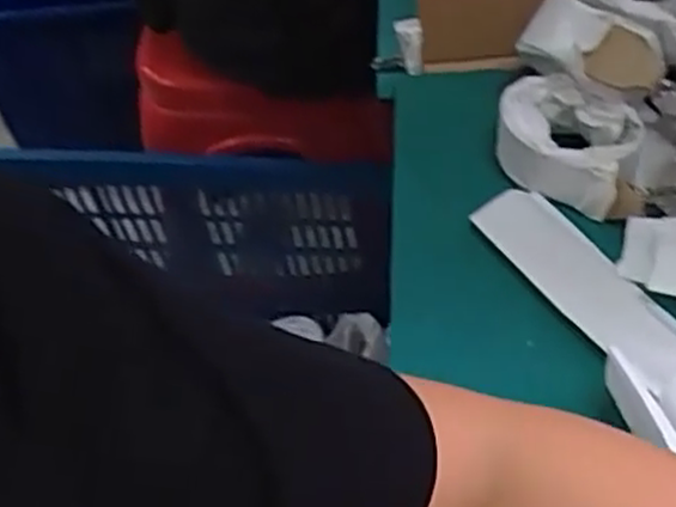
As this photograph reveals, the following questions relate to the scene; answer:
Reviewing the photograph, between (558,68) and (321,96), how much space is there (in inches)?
20.10

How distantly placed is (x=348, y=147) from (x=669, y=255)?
661mm

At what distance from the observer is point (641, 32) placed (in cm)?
56.8

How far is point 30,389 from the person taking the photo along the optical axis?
8.42 inches

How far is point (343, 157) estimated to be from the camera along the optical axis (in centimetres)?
114.1

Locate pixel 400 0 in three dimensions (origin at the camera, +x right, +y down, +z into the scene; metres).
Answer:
(0.065, -0.245, 0.845)

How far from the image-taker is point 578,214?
57.2 centimetres

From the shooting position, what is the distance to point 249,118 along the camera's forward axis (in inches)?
46.66

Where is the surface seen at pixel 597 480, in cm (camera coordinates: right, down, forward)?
(9.4, 8.3, 30.1)

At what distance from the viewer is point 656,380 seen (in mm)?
459

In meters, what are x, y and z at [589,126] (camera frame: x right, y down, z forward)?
(0.180, -0.092, 0.596)

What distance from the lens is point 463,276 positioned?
0.573 metres

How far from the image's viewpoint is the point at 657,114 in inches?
24.21

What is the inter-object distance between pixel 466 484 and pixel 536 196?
0.318 metres

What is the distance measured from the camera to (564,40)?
0.599 meters
